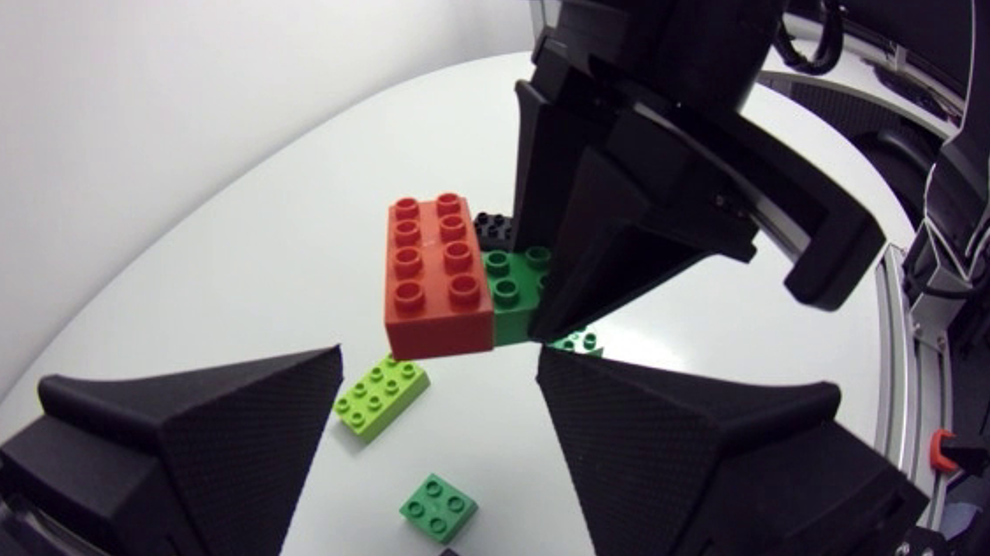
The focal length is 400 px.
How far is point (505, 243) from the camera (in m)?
0.342
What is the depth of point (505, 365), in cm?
27.0
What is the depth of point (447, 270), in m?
0.122
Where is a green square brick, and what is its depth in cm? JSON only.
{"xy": [516, 270], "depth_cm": 14.8}
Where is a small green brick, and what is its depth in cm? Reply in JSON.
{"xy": [438, 509], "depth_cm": 18.7}
